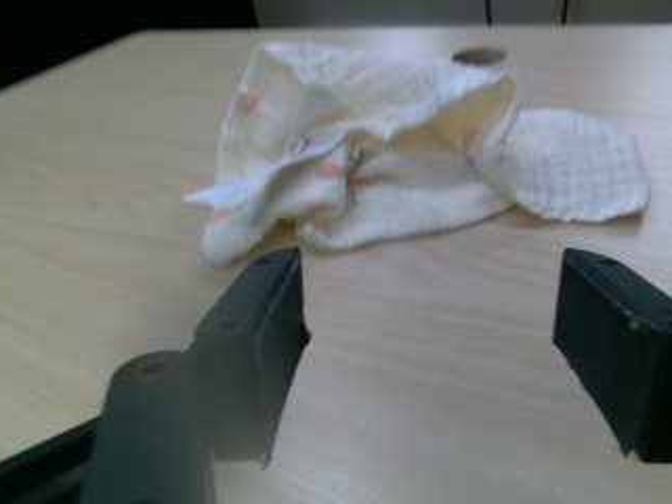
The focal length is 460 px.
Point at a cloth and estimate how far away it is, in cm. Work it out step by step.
Location: (383, 148)
Edge pixels: (216, 157), (581, 115)
Apparent size = sqrt((581 - 216)**2 + (157 - 115)**2) = 367 px
Real size ~ 22.8 cm
Distance from the camera = focal length * real size / apparent size = 460 * 22.8 / 367 = 28.6 cm
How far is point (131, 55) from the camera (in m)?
0.588
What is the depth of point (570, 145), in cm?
26.4
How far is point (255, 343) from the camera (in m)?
0.069
